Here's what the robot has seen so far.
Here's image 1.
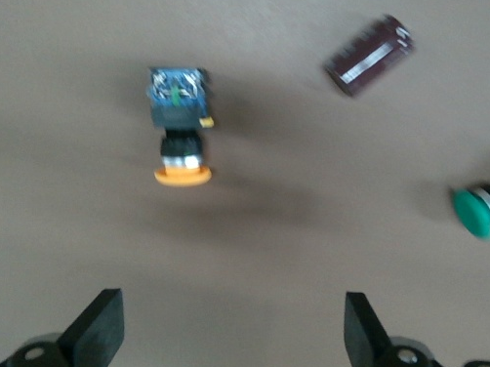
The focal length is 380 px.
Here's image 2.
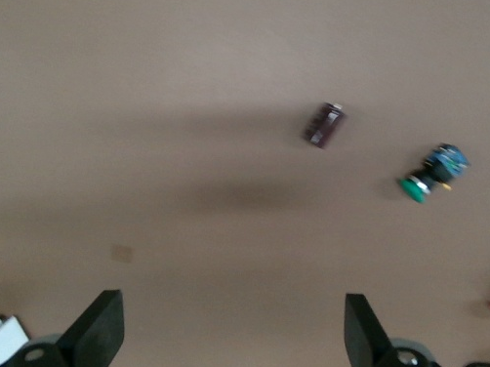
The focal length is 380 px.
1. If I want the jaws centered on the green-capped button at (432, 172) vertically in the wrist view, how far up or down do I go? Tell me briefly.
Should be 1.2 cm up.
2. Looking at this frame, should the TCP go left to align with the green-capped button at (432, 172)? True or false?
false
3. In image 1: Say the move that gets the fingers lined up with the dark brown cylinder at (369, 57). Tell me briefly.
8.0 cm right and 11.7 cm up to line up with the dark brown cylinder at (369, 57).
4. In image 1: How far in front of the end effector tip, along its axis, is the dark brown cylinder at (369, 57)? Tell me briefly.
9.0 cm forward.
